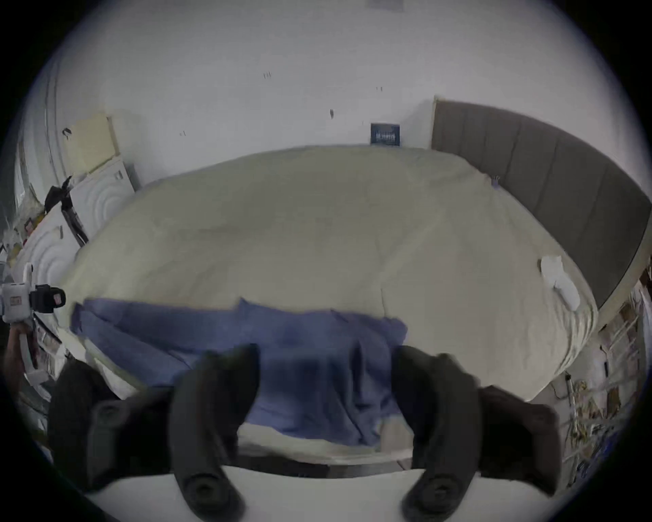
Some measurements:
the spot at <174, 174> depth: 1.046 metres.
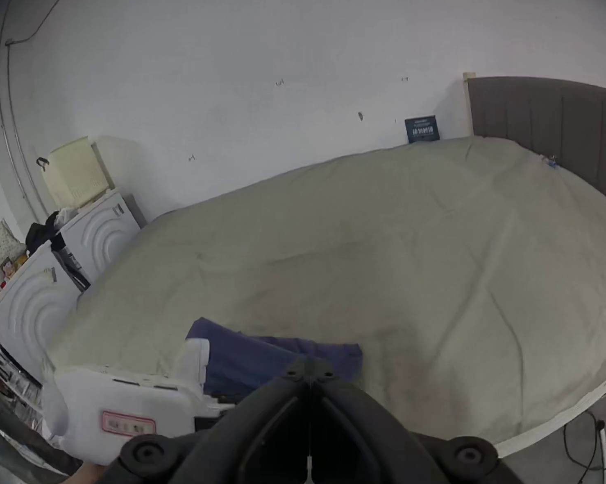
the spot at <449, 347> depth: 0.221 metres.
